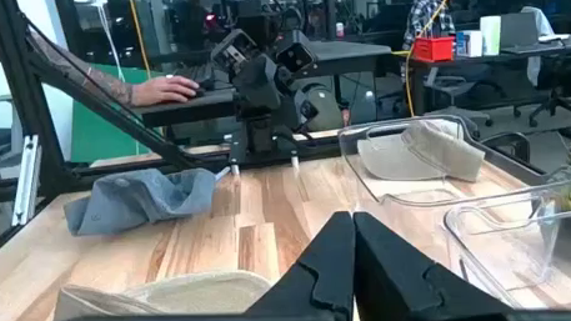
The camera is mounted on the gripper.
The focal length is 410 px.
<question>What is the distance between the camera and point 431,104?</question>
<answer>about 381.6 cm</answer>
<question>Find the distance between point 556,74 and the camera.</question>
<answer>about 335.5 cm</answer>
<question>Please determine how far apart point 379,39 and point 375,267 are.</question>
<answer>about 420.5 cm</answer>
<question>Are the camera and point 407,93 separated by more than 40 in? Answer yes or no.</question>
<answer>yes</answer>
